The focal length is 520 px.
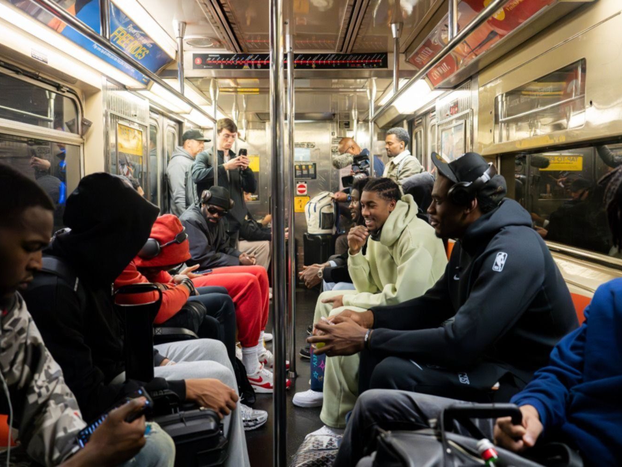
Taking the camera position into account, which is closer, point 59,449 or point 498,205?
point 59,449

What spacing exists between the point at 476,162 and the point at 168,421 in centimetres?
141

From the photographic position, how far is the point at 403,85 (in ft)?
14.3

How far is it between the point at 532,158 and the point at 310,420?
7.88 feet

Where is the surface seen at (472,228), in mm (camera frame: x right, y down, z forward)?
(596, -20, 1919)

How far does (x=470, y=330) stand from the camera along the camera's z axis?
1706 mm

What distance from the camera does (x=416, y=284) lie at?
262cm

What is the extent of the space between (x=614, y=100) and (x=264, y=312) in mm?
2961

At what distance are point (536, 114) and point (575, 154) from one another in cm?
54

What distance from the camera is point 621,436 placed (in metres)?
1.16

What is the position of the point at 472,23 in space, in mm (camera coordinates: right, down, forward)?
(784, -1020, 2533)

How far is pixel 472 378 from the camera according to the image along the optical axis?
68.3 inches

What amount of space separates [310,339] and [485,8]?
164cm

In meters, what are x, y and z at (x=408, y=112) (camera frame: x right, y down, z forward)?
(1.26, -1.56, 6.71)

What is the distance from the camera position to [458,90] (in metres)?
5.12

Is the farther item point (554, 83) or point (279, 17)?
point (554, 83)

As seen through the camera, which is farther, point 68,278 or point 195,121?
point 195,121

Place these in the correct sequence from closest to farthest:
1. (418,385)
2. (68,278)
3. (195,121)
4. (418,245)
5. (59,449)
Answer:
(59,449) → (68,278) → (418,385) → (418,245) → (195,121)

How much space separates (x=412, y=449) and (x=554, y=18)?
10.1 ft

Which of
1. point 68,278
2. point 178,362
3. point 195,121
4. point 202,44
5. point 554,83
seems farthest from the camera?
point 195,121

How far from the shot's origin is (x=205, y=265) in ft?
14.3

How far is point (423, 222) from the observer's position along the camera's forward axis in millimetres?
2916

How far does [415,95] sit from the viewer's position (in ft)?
18.3
